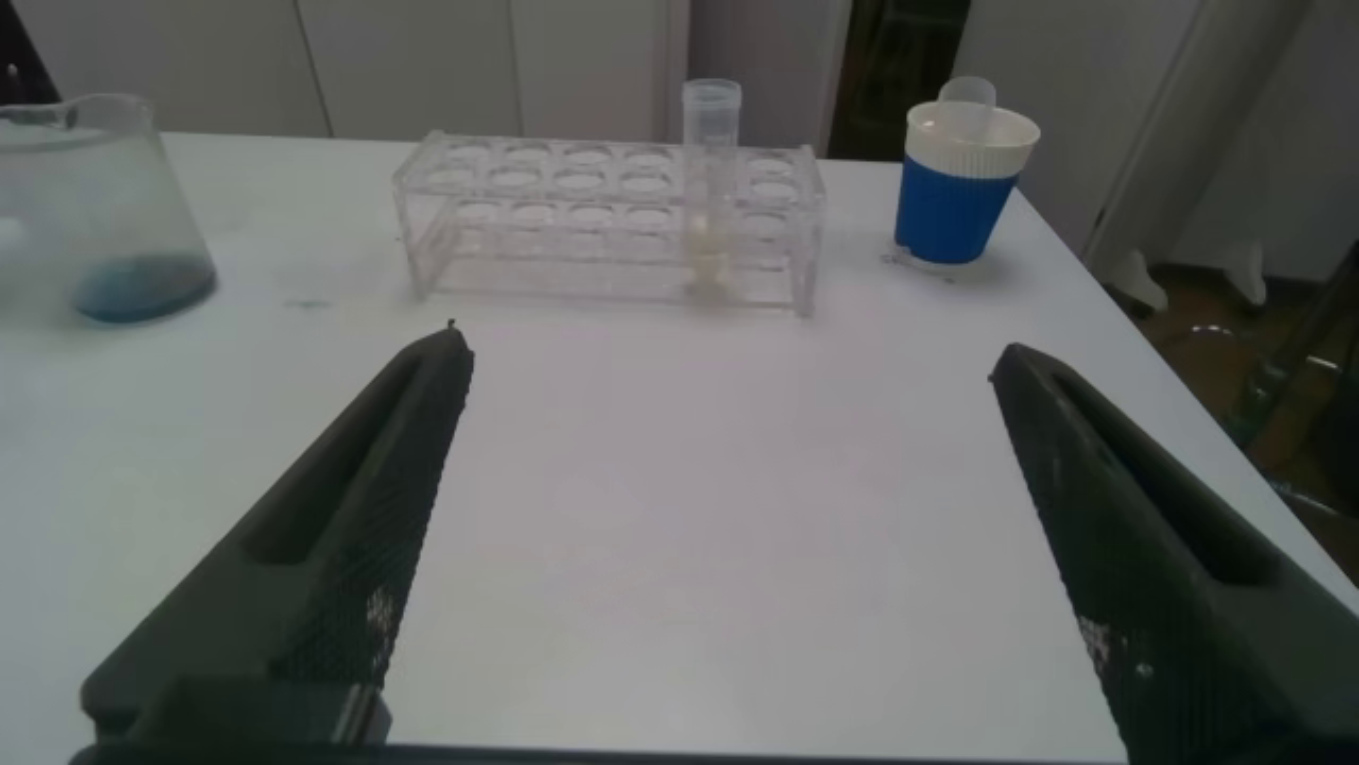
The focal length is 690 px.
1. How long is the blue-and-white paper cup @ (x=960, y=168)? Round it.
4 in
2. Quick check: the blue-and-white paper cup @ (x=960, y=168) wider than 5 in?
no
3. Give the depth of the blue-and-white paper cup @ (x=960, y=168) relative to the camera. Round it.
16 in
